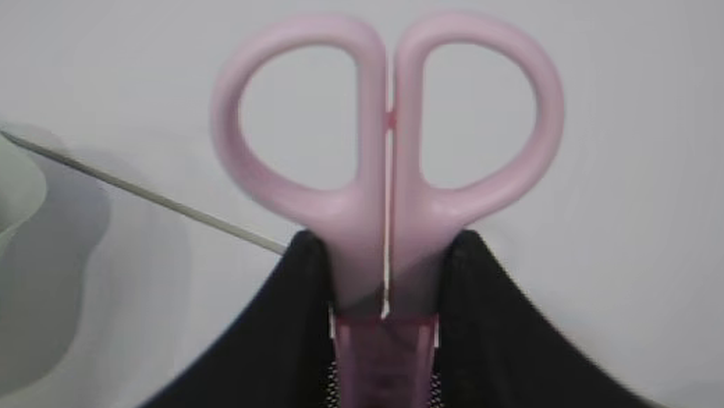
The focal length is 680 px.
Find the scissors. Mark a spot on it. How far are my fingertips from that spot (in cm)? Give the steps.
Where the fingertips would meet: pixel (381, 250), depth ≈ 12.1 cm
Scissors: pixel (352, 217), depth ≈ 10.8 cm
Ahead = object depth − fingertip depth = 10.8 − 12.1 = -1.3 cm
Right of the fingertips ≈ -0.4 cm
Down from the fingertips ≈ -0.8 cm
Distance = √(ahead² + right² + down²) = √((-1.3)² + (-0.4)² + (-0.8)²) = 1.6 cm
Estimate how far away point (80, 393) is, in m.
0.270
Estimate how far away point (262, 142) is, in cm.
37.3
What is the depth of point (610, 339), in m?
0.279
